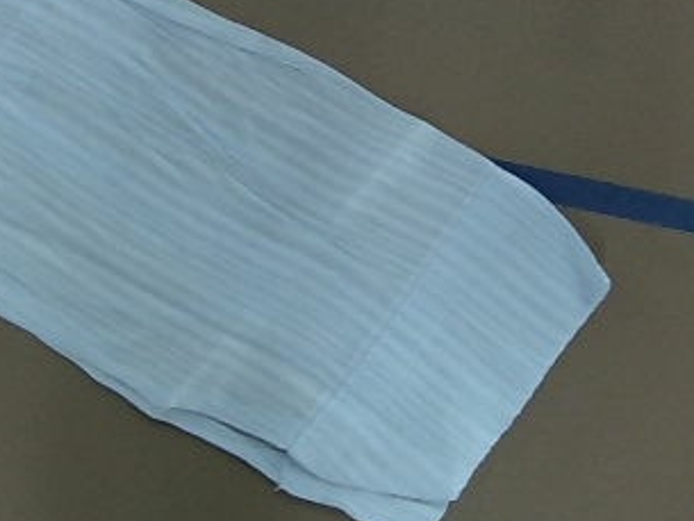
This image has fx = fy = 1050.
Check whether the distance from the camera to the spot at (180, 114) exceeds 500 mm.
no
In the actual world, the spot at (540, 301) is how far from the spot at (676, 290) (millimetres)? Just the number.
42
What distance separates the spot at (356, 508) from the camera (millimetres)? Just the number.
335
What's the camera depth reading for the spot at (540, 301) (millimetres)? Just the number.
332
Has the spot at (583, 28) got more than 600 mm of space between it and the camera?
no
How far back from the lens is the spot at (228, 449) (millimetres)? Just the number.
336
